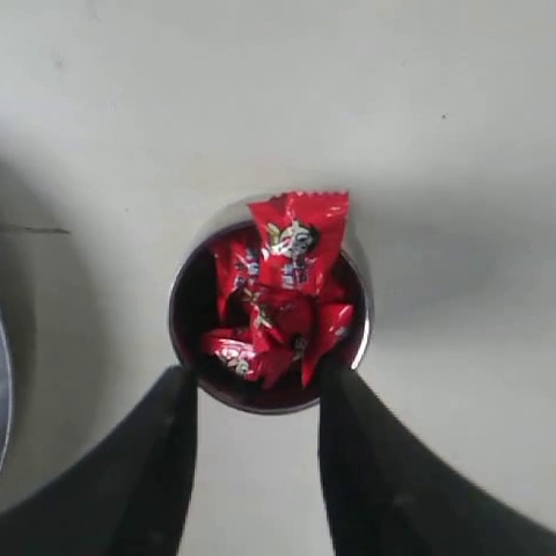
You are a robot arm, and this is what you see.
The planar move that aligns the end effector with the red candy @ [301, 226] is 13 millimeters to the right and 22 millimeters up.
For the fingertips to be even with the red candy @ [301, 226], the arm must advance 55 millimeters.
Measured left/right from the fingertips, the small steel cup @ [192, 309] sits 22 millimeters to the left.
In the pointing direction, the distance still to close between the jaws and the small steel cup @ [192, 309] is 74 millimeters.
